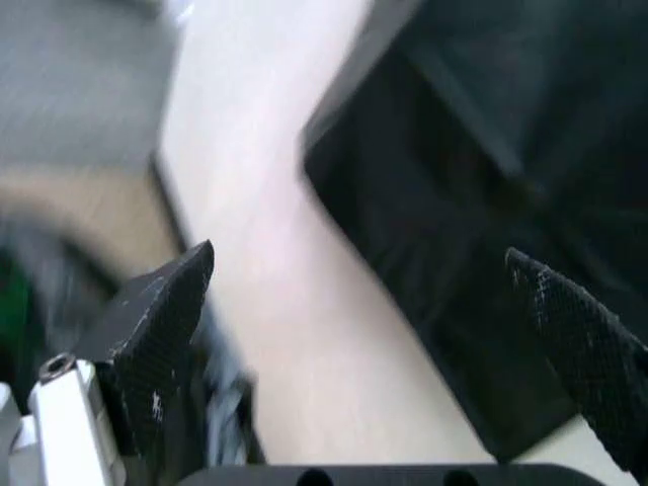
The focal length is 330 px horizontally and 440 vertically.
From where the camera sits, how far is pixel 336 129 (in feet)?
0.869

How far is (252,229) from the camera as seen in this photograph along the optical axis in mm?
503

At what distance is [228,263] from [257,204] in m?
0.118

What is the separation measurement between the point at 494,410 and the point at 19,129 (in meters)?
0.873

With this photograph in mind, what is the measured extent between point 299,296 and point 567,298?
35.9 centimetres

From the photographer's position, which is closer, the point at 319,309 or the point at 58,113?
the point at 319,309

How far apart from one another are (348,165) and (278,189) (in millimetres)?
201

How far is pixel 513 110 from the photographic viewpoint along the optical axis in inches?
8.14

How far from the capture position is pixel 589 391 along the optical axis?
83mm

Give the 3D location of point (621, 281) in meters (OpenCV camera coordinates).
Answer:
(0.163, 0.015, 0.177)

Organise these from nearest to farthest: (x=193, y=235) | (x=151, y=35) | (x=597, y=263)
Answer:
1. (x=597, y=263)
2. (x=193, y=235)
3. (x=151, y=35)

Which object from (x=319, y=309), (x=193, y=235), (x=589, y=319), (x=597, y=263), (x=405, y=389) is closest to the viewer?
(x=589, y=319)

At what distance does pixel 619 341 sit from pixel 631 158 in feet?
0.480

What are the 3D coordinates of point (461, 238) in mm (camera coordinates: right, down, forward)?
(99, -4, 233)

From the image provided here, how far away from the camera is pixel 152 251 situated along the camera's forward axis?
26.07 inches

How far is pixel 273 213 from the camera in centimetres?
46.3

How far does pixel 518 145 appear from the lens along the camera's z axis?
206 millimetres

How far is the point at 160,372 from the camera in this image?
0.274 feet

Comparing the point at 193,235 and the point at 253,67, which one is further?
the point at 193,235

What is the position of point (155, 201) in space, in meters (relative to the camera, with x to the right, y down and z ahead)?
(-0.368, -0.073, 0.730)

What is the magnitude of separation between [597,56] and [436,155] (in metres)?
0.094

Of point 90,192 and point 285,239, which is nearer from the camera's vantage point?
point 285,239

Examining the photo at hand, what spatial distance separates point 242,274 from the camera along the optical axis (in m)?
0.531
